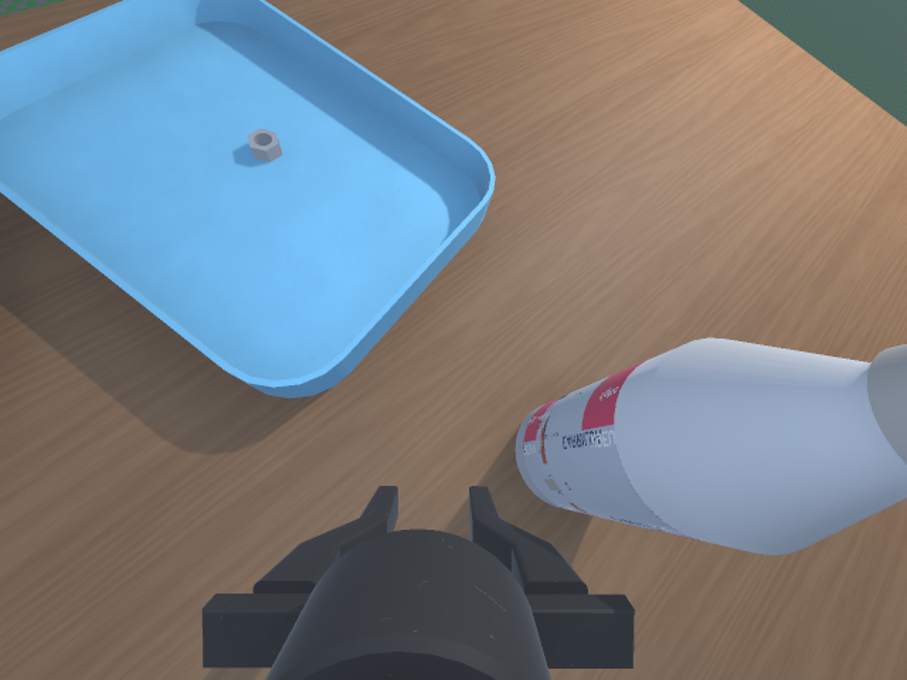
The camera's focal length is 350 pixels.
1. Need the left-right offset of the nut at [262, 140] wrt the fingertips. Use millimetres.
Left by 132mm
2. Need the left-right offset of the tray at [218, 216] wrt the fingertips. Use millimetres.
Left by 150mm
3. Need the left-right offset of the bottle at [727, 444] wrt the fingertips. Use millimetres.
Right by 78mm
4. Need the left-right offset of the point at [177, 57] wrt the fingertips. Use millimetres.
Left by 210mm
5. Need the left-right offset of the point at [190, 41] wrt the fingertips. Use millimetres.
Left by 205mm
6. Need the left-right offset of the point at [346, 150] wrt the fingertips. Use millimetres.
Left by 74mm
